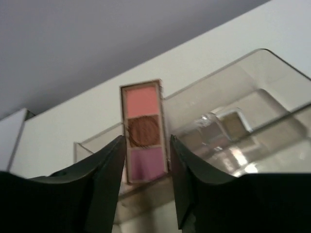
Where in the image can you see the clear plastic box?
(272, 97)

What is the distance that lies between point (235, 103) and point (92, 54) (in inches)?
11.35

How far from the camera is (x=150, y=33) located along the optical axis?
368 millimetres

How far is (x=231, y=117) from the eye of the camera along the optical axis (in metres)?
0.219

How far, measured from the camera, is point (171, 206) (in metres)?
0.197

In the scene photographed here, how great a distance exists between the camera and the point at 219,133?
20.0 centimetres

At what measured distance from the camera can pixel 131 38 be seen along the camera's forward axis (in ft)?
1.208

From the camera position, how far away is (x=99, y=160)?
9.4 cm

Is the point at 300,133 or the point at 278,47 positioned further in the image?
the point at 278,47

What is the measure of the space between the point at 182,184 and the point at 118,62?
14.49 inches

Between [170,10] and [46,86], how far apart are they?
302 millimetres

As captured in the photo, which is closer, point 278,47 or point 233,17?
point 278,47

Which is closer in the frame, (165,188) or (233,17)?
(165,188)

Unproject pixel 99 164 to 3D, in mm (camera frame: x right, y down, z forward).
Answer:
(-26, 21, 88)

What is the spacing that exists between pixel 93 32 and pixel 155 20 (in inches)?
4.64

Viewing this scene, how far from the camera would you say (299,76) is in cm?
16.2

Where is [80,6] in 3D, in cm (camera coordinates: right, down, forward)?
(-12.5, -18.7, 31.3)

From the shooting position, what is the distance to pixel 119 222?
0.204m
